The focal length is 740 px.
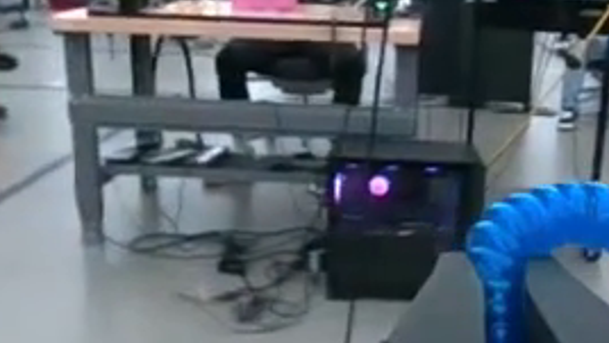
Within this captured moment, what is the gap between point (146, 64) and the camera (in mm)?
2783

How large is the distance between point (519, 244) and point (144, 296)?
242.2 cm

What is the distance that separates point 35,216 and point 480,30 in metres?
1.884

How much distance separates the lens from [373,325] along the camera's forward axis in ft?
7.274

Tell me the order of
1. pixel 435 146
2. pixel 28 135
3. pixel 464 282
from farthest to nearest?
pixel 28 135, pixel 435 146, pixel 464 282

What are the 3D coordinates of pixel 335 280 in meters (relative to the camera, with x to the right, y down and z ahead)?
(0.111, 0.358, 2.440)

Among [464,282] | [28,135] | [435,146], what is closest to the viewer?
[464,282]

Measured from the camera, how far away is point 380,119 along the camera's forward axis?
103.38 inches

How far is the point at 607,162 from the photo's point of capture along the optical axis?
11.614 feet

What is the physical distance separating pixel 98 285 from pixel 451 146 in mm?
1242

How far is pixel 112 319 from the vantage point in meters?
2.323

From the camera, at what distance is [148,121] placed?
269.8 centimetres

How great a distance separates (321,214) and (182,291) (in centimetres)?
67.8

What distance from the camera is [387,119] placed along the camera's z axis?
2.626 metres

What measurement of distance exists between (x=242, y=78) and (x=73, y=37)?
0.670 m

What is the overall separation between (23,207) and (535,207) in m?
3.282

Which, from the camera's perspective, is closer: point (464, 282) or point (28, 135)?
point (464, 282)

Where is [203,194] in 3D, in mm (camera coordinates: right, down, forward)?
(-413, 96, 3253)

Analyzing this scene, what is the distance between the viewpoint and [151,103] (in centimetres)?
269.3

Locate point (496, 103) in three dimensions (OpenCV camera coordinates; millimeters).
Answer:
(1042, -367, 3861)

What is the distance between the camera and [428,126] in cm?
274.0

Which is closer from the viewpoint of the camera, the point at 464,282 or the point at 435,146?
the point at 464,282
